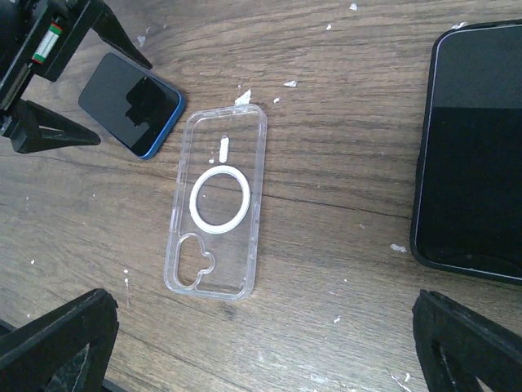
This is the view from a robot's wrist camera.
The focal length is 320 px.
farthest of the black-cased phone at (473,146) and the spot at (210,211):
spot at (210,211)
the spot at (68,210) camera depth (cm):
33.6
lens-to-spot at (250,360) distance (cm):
22.2
